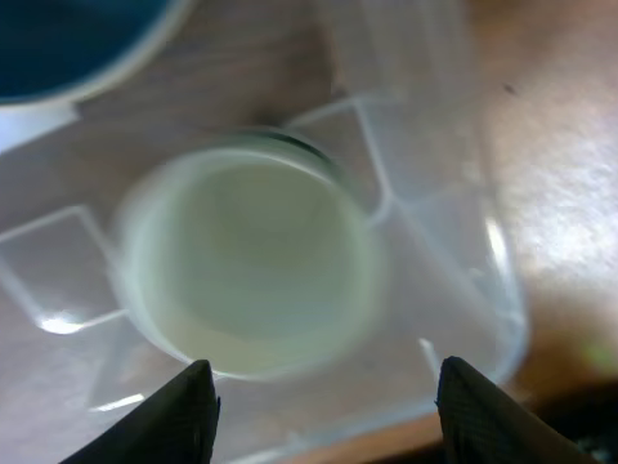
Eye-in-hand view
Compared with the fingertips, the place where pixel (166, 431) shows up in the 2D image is lower.
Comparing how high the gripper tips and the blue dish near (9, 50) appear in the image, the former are lower.
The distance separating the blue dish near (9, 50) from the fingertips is 8.2 in.
